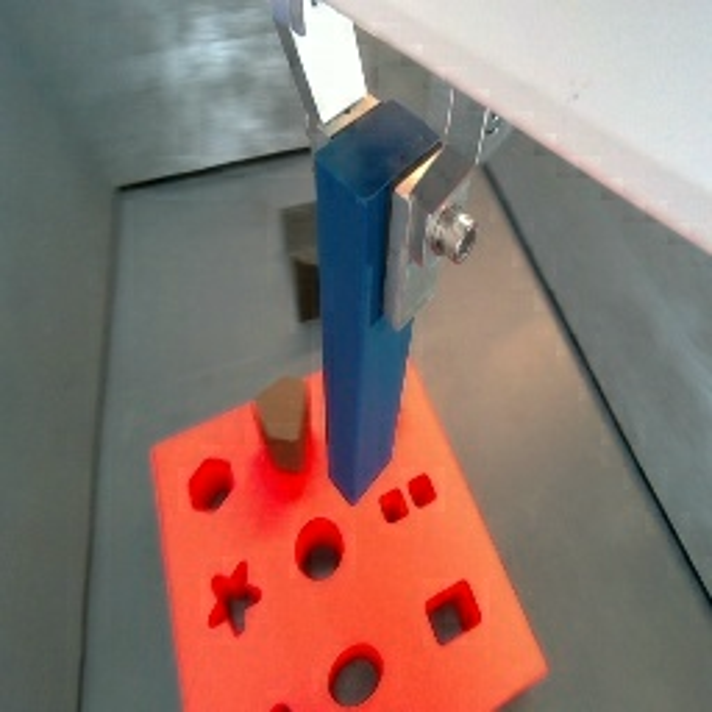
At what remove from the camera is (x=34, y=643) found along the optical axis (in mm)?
314

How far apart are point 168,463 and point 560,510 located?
343mm

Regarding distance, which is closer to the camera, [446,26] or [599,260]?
[446,26]

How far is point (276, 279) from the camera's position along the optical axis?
51.4 cm

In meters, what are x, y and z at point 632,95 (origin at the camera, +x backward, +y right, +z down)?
(-0.061, 0.041, -0.028)

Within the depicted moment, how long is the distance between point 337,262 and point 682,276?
1.412 feet

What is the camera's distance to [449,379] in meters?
0.45

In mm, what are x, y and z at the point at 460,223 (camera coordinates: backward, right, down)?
(-108, 28, -25)

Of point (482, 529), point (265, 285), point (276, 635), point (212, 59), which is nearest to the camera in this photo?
point (276, 635)

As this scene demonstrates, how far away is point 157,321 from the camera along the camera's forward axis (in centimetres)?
48.6

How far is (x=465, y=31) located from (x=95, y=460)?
0.44 metres

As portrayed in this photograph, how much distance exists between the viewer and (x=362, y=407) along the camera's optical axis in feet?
0.55

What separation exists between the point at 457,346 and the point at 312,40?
385mm

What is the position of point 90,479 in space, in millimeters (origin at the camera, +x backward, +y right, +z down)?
(-396, -236, 83)

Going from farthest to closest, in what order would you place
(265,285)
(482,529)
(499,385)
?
(265,285) → (499,385) → (482,529)

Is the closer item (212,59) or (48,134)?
(48,134)

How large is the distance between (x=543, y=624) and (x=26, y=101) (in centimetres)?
67.7

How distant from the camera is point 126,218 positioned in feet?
1.84

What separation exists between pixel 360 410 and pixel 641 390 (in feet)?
1.22

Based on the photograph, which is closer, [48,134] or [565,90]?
[565,90]

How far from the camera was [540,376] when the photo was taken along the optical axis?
454mm

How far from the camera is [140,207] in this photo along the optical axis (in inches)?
22.49

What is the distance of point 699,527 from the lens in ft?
1.20
